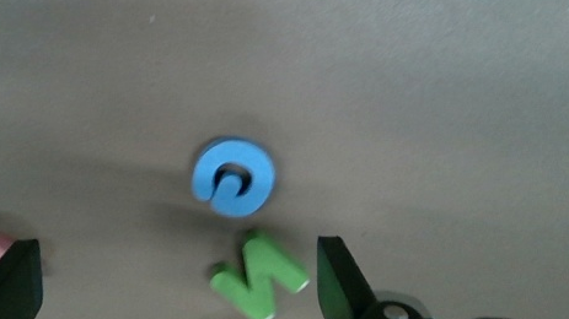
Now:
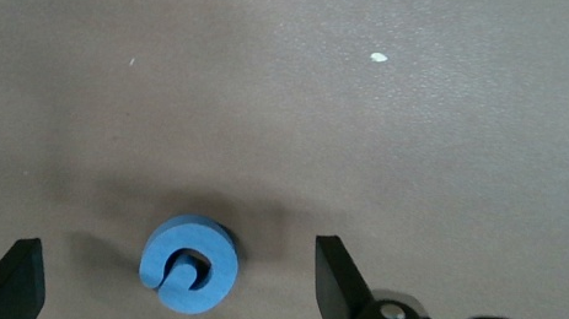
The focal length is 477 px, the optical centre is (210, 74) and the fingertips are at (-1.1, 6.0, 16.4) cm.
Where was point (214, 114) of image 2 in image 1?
[229, 47]
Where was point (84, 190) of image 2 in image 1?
[134, 132]
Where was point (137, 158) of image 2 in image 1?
[173, 98]
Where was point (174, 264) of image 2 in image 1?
[221, 178]
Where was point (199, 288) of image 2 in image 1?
[245, 194]
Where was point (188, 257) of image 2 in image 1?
[231, 170]
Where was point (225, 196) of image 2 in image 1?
[252, 116]
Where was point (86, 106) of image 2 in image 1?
[123, 62]
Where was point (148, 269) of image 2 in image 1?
[198, 186]
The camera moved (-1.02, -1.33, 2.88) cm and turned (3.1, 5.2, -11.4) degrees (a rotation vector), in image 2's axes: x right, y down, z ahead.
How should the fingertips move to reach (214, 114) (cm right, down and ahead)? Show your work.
Match in image 1: (229, 47)
Lens distortion: small
With the camera's turn undone = (229, 47) rotated by (-3.1, -5.2, 11.4) degrees = (188, 73)
Disparity in y = 73 - 114 = -41 px
Pixels from centre = 73 - 74 = -1 px
Depth = (focal length * move down - pixels from centre * move ahead) / disparity = (477 * (-1.33) - (-1) * 2.88) / (-41) = (-634.41 - (-2.88)) / (-41) = -631.53 / (-41) = 15.4 cm
Right of the camera = (x - centre x) * depth / focal length = (214 - 210) * 15.4 / 477 = 0.1 cm
Down from the camera = (y - centre y) * depth / focal length = (114 - 74) * 15.4 / 477 = 1.3 cm
From the fingertips = (right, down, depth) - fingertips = (0.1, 1.3, 15.4) - (-1.1, 6.0, 16.4) = (1.2, -4.7, -1.0) cm
Between the fingers? no
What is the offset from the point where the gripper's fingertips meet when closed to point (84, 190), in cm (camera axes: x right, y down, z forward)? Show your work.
Match in image 1: (134, 132)
Lens distortion: small
With the camera's turn undone = (134, 132) rotated by (-3.1, -5.2, 11.4) degrees = (75, 139)
Disparity in y = 139 - 190 = -51 px
Pixels from centre = 139 - 74 = 65 px
Depth = (focal length * move down - pixels from centre * move ahead) / disparity = (477 * (-1.33) - 65 * 2.88) / (-51) = (-634.41 - 187.2) / (-51) = -821.61 / (-51) = 16.1 cm
Right of the camera = (x - centre x) * depth / focal length = (84 - 210) * 16.1 / 477 = -4.3 cm
Down from the camera = (y - centre y) * depth / focal length = (190 - 74) * 16.1 / 477 = 3.9 cm
From the fingertips = (right, down, depth) - fingertips = (-4.3, 3.9, 16.1) - (-1.1, 6.0, 16.4) = (-3.2, -2.1, -0.3) cm
Between the fingers? no
